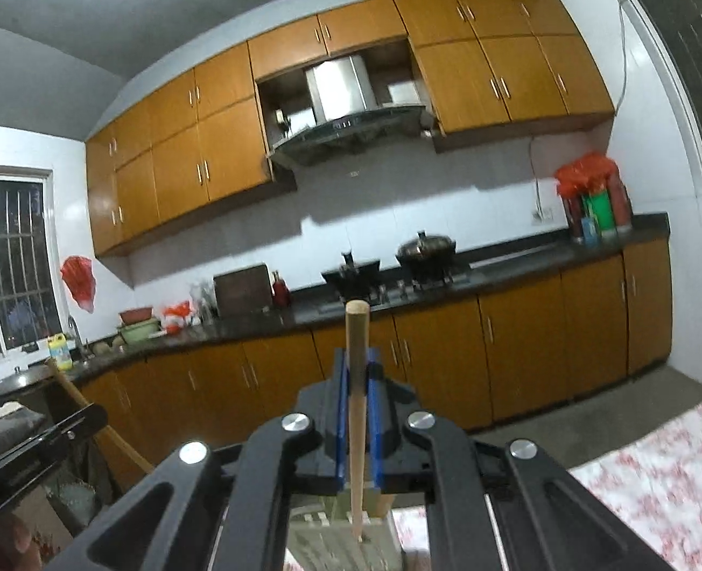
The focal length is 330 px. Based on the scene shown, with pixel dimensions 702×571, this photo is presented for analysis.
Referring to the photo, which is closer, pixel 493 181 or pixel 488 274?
pixel 488 274

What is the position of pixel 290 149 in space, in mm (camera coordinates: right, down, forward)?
(-315, -706, 1605)

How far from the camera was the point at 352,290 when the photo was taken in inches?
66.41

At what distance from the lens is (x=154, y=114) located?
1.754 meters

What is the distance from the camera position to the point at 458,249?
191.9cm

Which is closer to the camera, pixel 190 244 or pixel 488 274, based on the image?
pixel 488 274

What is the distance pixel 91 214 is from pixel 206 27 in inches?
64.63

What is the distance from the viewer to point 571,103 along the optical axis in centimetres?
132.7

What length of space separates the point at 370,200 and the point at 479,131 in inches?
30.75

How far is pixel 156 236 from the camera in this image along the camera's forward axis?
212.9 cm

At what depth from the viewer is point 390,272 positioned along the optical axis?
1.995 metres

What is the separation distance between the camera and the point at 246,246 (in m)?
2.163

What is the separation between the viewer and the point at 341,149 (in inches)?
71.05

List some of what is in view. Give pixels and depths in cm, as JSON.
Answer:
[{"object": "green slotted holder", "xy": [345, 550], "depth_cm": 29.1}]

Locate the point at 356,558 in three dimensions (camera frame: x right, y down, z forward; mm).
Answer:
(5, 325, 294)

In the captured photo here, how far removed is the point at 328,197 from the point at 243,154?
60.3 cm

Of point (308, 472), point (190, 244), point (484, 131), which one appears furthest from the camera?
point (190, 244)

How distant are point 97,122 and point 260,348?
7.740ft
